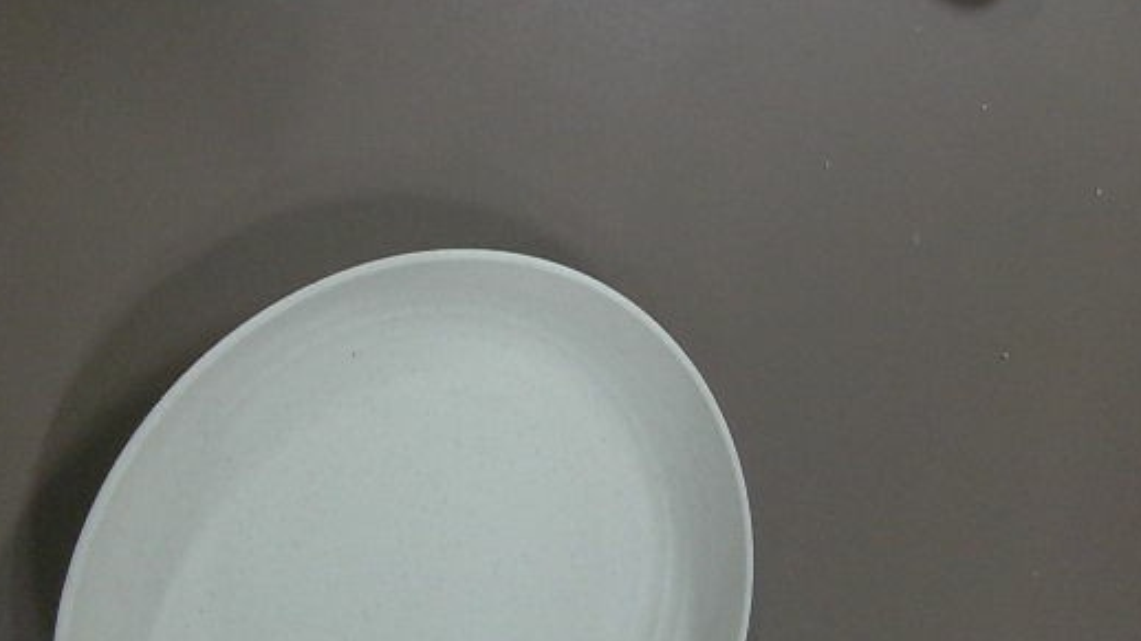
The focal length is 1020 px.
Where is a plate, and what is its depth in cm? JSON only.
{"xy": [401, 509], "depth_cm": 31.3}
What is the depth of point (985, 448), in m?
0.47
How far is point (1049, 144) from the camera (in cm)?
47.8
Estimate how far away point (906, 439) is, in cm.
44.4
